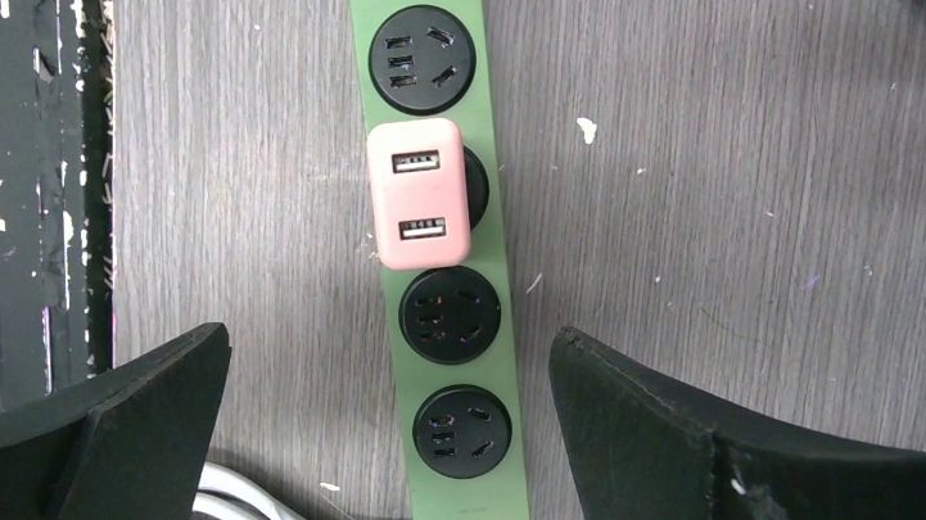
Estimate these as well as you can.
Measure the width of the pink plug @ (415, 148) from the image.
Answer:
25 mm or so.
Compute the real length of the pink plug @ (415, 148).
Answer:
That's around 39 mm.
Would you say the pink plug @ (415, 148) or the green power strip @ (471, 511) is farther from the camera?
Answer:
The green power strip, it's more distant.
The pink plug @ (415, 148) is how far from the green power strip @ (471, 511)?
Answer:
roughly 141 mm
